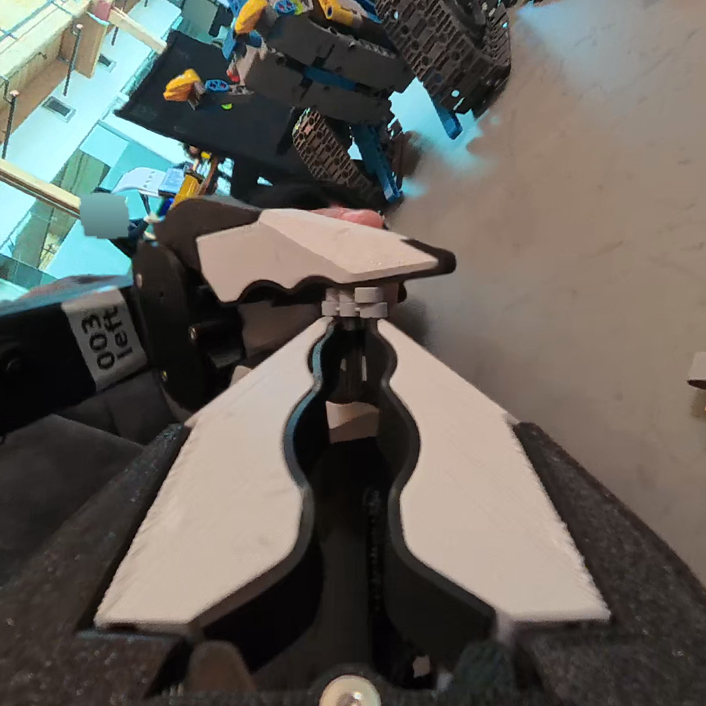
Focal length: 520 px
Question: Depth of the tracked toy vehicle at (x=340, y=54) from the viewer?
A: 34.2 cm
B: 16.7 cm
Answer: A

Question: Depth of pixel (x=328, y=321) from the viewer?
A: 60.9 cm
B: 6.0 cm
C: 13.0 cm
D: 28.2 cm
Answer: C

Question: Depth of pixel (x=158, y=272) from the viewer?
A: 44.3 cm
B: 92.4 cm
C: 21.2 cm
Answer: C

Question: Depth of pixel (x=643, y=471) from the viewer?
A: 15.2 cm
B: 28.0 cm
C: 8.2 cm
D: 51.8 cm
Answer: A

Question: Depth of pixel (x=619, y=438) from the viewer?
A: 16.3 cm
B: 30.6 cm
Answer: A

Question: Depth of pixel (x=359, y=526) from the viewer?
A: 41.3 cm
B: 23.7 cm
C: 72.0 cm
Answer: B

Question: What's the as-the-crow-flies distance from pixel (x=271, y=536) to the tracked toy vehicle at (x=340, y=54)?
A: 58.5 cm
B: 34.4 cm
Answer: B

